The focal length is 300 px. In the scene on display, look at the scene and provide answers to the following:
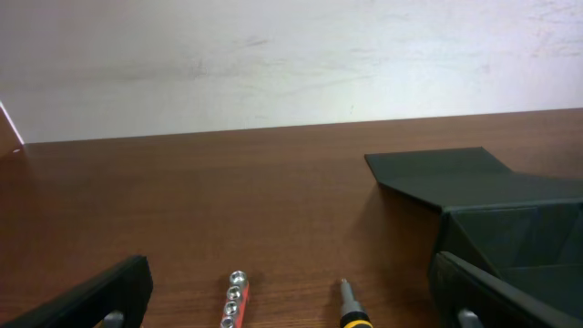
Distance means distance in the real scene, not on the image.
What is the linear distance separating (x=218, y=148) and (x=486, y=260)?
45.4 cm

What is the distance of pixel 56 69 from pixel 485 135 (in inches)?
32.31

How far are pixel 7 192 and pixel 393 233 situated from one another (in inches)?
22.74

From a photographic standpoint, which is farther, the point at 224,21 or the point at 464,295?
the point at 224,21

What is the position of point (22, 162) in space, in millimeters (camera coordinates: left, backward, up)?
(507, -548, 4)

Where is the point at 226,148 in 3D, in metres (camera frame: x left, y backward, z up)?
(0.125, -0.556, 0.031)

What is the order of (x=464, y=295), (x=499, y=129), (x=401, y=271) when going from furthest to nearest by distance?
(x=499, y=129) → (x=401, y=271) → (x=464, y=295)

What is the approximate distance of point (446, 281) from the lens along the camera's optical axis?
0.086 m

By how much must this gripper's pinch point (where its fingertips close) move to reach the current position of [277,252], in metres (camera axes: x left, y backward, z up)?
(0.016, -0.232, -0.064)

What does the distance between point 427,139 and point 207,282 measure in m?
0.448

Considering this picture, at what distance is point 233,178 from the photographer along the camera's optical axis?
46.6 cm

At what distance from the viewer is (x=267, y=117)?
622mm

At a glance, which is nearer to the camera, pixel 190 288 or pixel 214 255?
pixel 190 288

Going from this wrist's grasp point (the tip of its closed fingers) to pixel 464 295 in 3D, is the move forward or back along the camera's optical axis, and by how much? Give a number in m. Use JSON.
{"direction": "back", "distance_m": 0.017}

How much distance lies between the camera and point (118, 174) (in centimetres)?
49.0

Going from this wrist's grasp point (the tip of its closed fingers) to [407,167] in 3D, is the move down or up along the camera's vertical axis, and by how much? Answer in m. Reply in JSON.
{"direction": "up", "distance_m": 0.030}

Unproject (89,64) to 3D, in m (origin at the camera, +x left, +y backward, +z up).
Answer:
(0.383, -0.552, 0.190)

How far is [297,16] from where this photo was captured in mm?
530

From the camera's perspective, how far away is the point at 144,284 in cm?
9.2

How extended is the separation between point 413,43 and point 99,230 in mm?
600

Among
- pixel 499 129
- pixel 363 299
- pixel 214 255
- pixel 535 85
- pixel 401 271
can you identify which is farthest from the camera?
pixel 535 85

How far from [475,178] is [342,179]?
18.8 cm

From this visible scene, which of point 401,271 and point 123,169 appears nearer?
point 401,271

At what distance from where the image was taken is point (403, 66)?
0.581m

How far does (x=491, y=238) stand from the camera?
0.265 meters

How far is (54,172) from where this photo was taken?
508 millimetres

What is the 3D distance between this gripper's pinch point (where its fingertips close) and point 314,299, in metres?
0.204
